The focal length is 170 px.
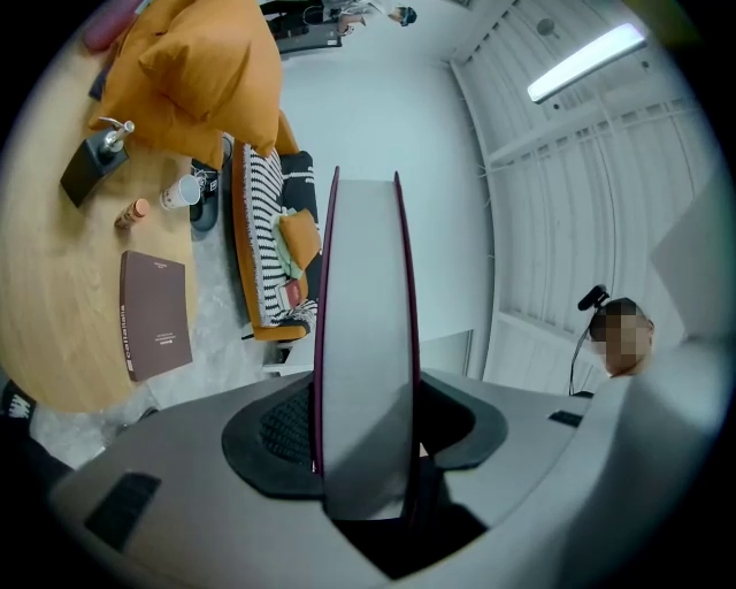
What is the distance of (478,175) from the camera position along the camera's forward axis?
1.775 m

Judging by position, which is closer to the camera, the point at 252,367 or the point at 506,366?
the point at 252,367

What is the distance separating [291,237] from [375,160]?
52.63 inches

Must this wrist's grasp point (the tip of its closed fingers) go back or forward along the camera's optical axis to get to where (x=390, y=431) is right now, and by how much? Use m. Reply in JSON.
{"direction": "back", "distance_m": 0.040}

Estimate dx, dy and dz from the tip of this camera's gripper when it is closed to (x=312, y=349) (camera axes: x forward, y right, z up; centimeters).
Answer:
(160.2, -55.8, -56.4)

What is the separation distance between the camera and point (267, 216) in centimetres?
107.1

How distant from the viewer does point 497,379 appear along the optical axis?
2.134 meters

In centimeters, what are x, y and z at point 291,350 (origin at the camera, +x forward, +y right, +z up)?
(171.0, -78.2, -64.3)

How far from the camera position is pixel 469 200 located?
71.88 inches

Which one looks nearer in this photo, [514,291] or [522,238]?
[522,238]

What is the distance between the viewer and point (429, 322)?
2.040 metres

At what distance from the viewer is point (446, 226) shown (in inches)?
72.89

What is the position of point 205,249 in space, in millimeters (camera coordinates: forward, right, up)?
(874, -1037, 266)

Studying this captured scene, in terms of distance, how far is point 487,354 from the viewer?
2219mm

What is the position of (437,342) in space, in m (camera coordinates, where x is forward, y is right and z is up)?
(2.276, 1.017, -0.736)

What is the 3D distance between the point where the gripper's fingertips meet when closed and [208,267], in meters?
1.321

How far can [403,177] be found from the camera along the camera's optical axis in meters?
1.707

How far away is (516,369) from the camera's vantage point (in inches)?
70.37

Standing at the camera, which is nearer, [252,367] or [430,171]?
[252,367]

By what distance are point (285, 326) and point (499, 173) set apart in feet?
9.451

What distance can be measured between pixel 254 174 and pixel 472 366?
343.8cm

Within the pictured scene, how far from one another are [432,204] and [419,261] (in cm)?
69.2

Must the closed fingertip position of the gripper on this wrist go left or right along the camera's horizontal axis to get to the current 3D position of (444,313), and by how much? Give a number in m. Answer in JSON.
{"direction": "right", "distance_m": 0.981}

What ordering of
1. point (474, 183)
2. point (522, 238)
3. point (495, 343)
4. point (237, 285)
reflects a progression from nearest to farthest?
1. point (237, 285)
2. point (522, 238)
3. point (474, 183)
4. point (495, 343)

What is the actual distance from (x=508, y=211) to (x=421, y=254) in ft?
4.354

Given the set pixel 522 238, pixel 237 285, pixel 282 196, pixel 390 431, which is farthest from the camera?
pixel 522 238

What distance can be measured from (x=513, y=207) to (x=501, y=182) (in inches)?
14.06
